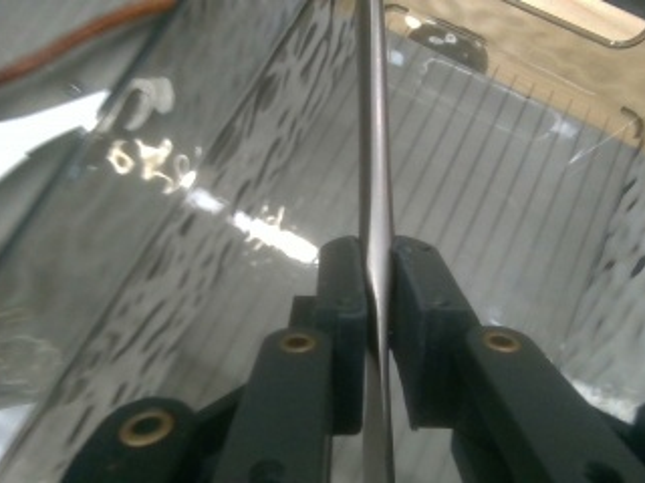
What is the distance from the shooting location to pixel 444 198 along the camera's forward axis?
8.05 inches

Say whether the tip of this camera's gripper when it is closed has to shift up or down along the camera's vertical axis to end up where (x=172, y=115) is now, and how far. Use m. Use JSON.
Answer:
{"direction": "up", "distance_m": 0.054}

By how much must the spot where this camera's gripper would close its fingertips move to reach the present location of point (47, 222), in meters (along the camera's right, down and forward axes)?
(-0.094, -0.012, 0.020)

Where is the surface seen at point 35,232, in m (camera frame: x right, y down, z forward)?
(-0.083, -0.003, 0.129)

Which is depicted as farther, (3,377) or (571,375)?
(571,375)

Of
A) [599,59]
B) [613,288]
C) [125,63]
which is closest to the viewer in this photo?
[613,288]

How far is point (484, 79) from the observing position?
0.717ft

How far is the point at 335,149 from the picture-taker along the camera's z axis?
209mm

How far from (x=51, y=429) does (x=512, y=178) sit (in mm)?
203

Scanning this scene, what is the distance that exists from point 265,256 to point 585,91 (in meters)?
0.177

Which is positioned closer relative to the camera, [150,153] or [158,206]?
[150,153]

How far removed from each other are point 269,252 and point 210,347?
4.8 cm

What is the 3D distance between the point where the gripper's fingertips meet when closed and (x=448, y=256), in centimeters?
9.7

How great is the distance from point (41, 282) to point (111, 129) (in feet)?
0.176

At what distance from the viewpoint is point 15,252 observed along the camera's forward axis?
0.126 meters

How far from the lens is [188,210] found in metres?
0.135

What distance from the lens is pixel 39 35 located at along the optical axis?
22.6 cm

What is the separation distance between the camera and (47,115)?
19.9 centimetres

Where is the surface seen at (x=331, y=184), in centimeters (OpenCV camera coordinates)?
(0.4, -2.7, 20.6)

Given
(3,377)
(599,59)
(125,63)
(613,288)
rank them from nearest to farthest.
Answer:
(3,377), (613,288), (599,59), (125,63)

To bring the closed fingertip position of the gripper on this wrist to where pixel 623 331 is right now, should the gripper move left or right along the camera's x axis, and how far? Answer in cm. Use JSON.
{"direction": "right", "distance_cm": 9.7}

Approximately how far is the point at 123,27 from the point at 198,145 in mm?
83

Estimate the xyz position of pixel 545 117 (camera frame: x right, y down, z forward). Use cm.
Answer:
(11.1, -6.2, 21.4)

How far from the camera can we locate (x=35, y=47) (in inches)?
8.84

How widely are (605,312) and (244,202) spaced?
0.496ft

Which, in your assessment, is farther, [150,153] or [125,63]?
[125,63]

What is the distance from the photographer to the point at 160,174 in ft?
0.581
